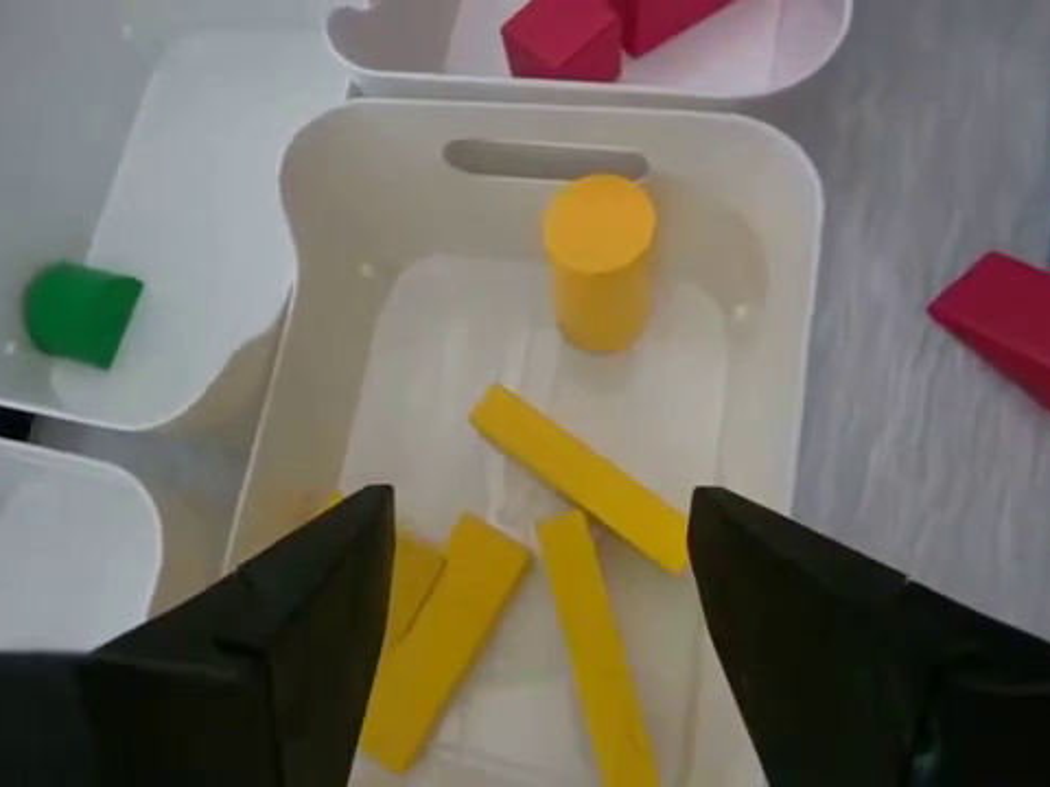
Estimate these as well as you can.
For this image, determine the depth of the green block @ (79, 298).
[a] 0.513 metres
[b] 0.977 metres
[c] 0.269 metres
[d] 1.861 metres
c
What's the actual width across the green block @ (79, 298)?
[a] 0.039 metres
[b] 0.018 metres
a
What's the range from the camera to the long yellow rectangular block @ (530, 438)?
[a] 0.217 metres
[b] 0.451 metres
a
